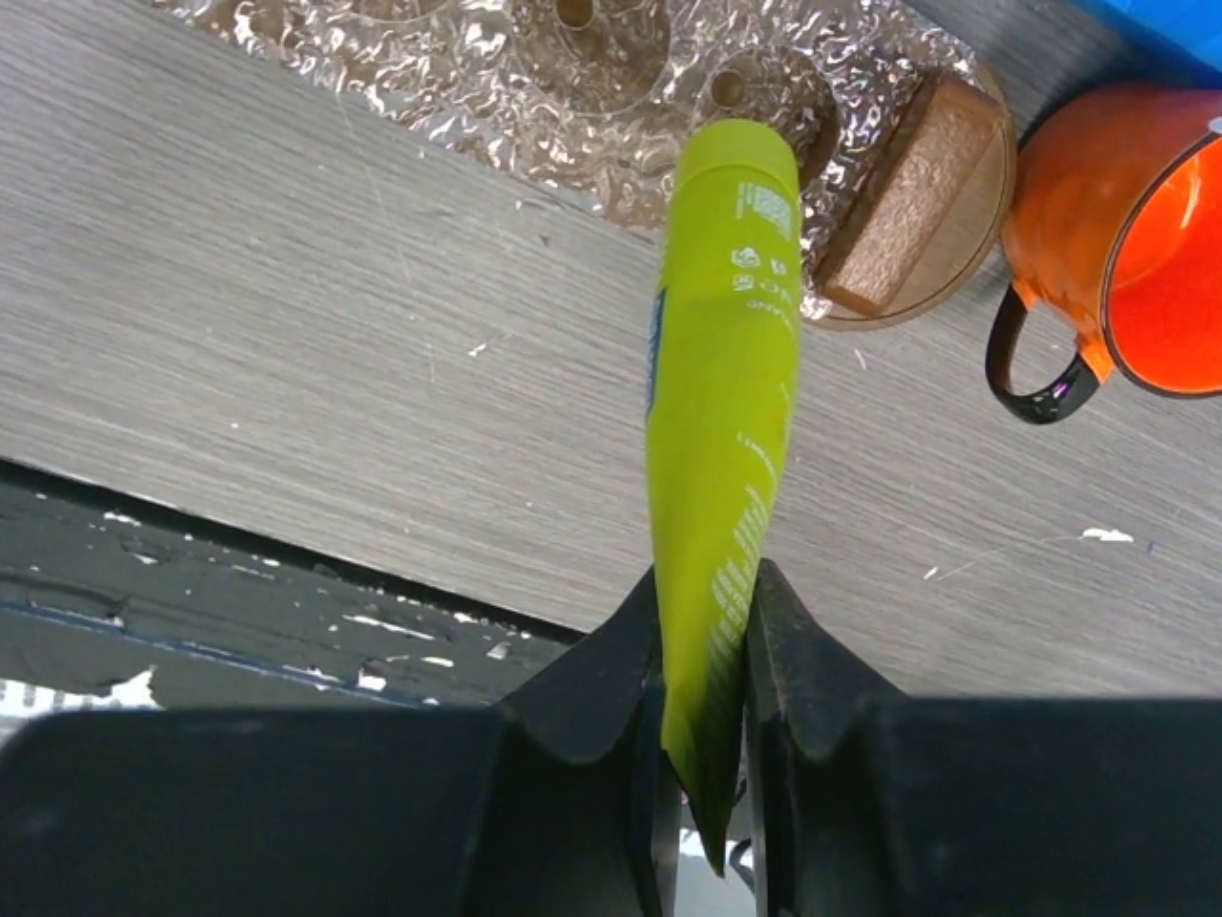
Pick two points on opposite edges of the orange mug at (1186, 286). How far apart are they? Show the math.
True size ~ 9.1 cm
Edges: (1179, 397), (1201, 90)
Size in pixels = sqrt((1201 - 1179)**2 + (397 - 90)**2) = 308 px
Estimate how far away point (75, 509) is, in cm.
32.3
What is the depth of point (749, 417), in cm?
12.5
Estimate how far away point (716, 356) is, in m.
0.131
